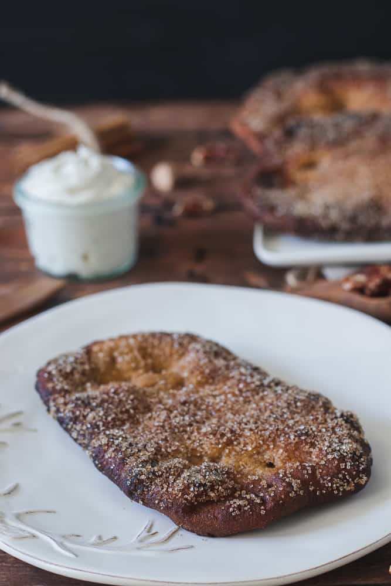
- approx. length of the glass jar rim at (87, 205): 7.9 centimetres
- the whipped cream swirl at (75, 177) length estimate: 6.6 centimetres
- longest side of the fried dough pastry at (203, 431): 15.7 centimetres
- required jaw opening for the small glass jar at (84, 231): 7.6 centimetres
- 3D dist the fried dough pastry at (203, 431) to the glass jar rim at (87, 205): 20.9 centimetres
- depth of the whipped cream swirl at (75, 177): 67.9 centimetres
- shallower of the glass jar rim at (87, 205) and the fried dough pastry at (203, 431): the fried dough pastry
